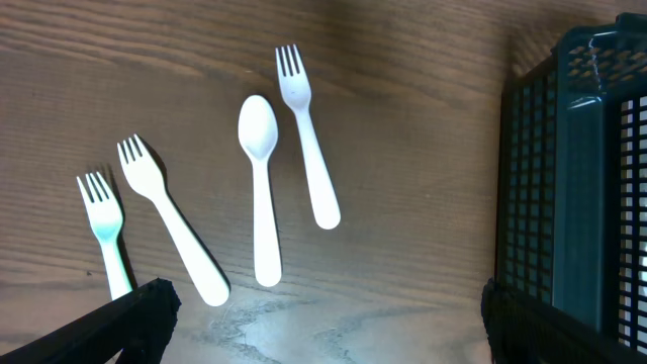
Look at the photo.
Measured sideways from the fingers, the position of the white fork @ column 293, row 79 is 28 mm left.
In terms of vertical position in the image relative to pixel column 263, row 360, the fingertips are further up.
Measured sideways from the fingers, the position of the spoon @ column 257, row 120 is 58 mm left.
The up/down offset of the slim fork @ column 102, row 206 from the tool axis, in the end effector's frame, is 64 mm down.
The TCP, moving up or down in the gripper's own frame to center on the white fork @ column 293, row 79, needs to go 27 mm up.
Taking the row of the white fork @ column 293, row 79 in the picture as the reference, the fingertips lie below it.
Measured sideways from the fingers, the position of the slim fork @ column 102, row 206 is 184 mm left.
